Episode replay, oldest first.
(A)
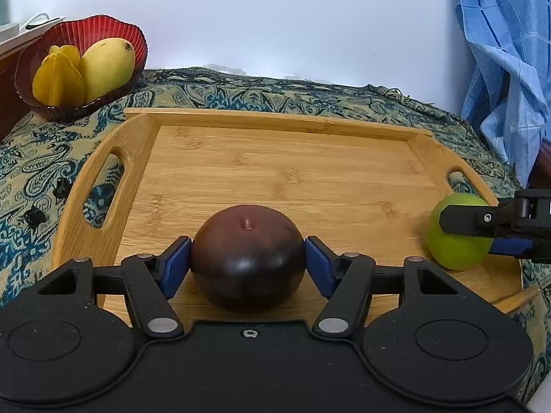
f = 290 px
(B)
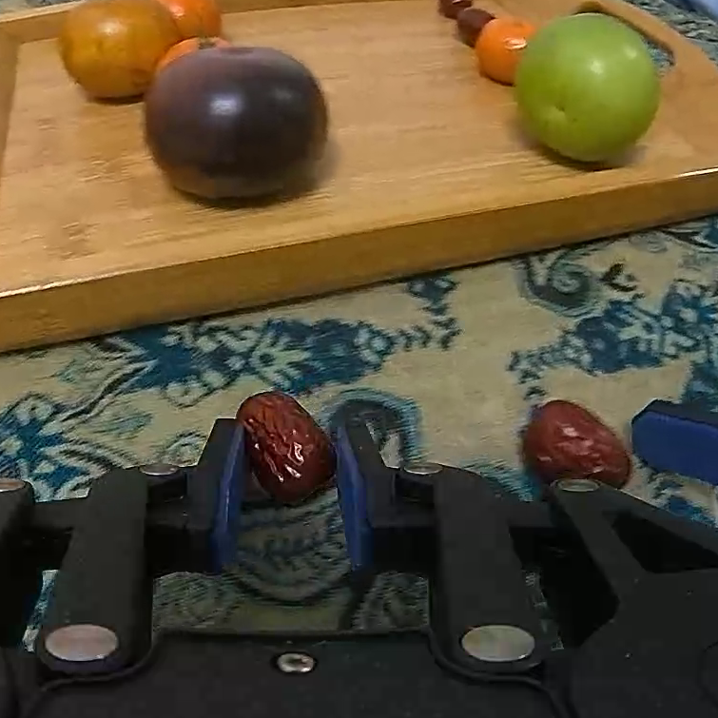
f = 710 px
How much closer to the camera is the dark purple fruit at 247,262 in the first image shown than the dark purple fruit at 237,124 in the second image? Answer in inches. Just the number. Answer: 3.8
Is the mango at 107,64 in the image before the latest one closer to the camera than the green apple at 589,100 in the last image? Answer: no
